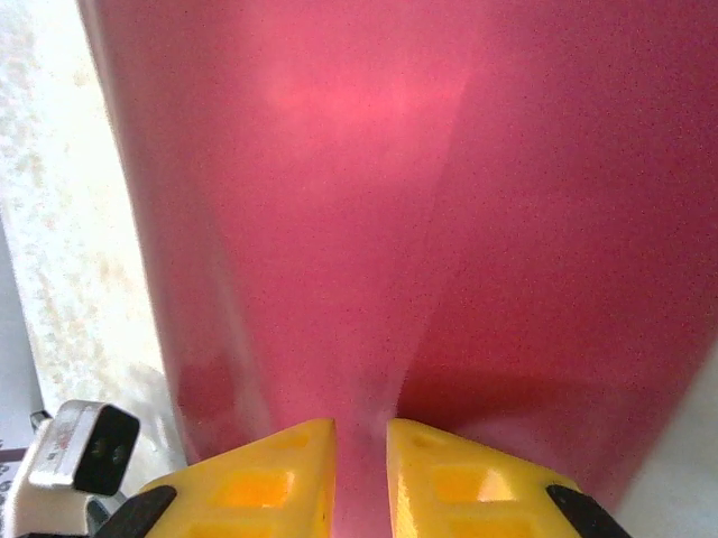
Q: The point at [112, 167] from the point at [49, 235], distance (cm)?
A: 16.1 cm
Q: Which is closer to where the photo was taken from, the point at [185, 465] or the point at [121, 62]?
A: The point at [121, 62]
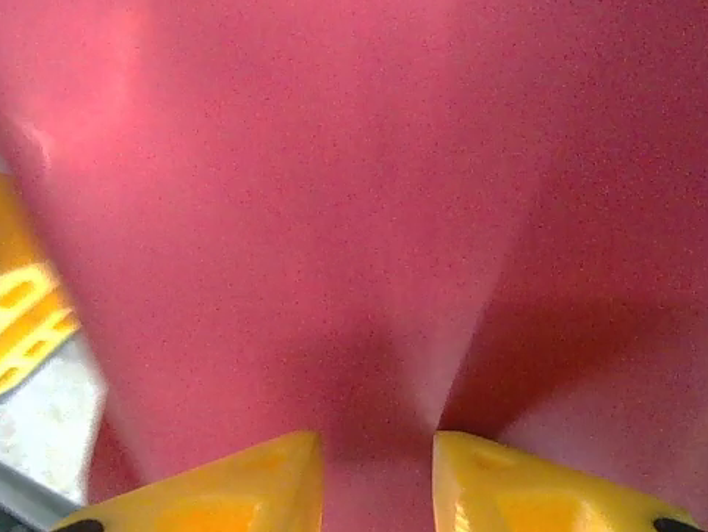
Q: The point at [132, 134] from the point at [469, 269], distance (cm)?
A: 8.7 cm
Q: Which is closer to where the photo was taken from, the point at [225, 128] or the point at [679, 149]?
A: The point at [679, 149]
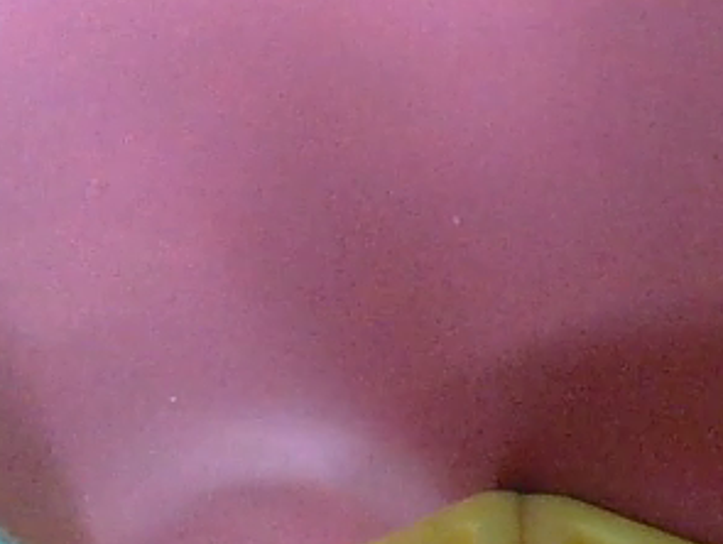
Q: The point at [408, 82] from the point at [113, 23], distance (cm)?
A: 2.8 cm
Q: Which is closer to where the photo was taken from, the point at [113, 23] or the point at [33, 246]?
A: The point at [113, 23]
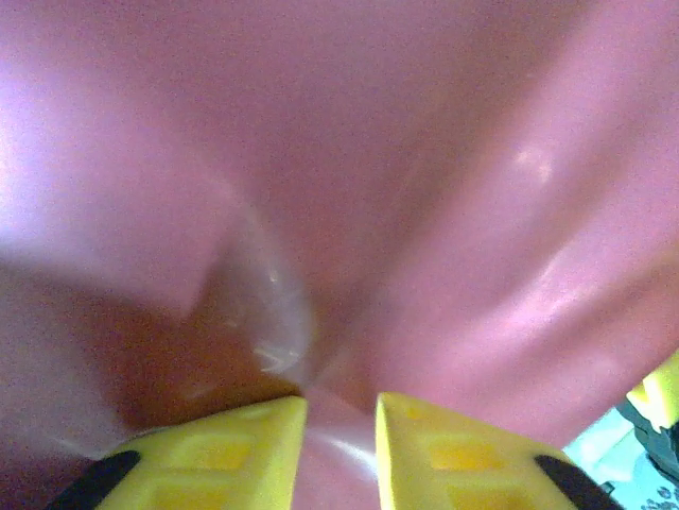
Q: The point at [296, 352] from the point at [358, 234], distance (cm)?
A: 2.5 cm
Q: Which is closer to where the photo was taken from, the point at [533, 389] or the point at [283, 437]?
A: The point at [283, 437]
